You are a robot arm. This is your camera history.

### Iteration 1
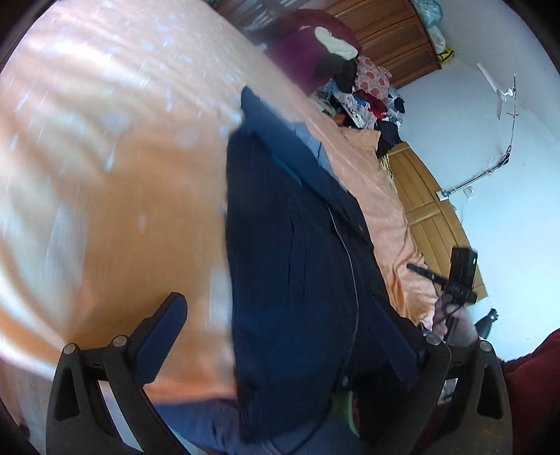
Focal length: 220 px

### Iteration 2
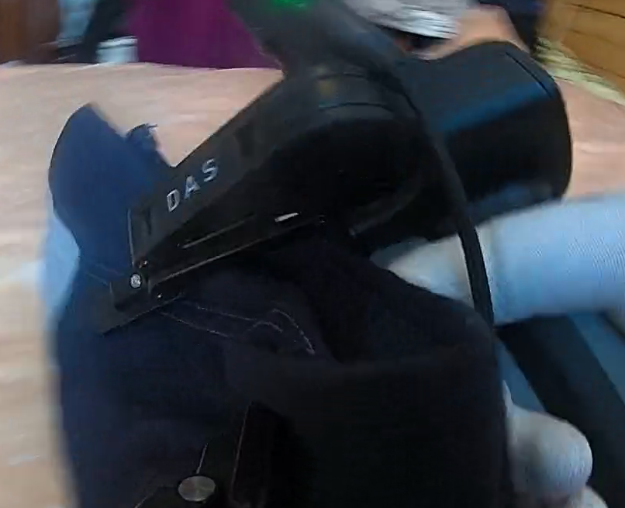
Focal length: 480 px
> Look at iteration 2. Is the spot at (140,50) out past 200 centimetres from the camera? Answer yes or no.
no
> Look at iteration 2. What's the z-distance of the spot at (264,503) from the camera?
approx. 7.9 centimetres
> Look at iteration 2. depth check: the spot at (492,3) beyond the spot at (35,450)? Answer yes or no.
yes
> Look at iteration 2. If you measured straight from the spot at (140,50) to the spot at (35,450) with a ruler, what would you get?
approx. 138.2 centimetres
